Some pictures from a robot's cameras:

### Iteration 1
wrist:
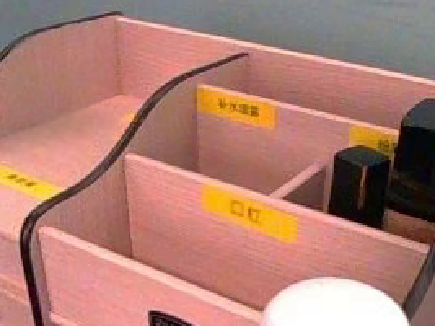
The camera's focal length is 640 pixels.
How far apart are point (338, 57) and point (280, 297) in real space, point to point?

35.3 cm

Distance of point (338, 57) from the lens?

46.8 cm

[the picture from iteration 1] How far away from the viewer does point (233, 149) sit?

36.1 cm

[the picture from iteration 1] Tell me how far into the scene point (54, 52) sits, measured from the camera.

41.9 cm


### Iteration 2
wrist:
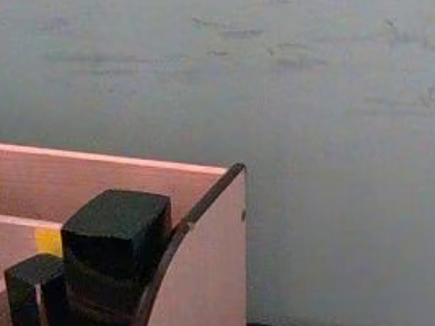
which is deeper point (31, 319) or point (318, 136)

point (318, 136)

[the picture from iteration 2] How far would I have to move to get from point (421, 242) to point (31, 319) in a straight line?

23.3 cm

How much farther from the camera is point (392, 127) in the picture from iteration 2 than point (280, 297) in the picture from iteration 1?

21.7 cm

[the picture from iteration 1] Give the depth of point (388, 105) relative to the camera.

35.2 cm

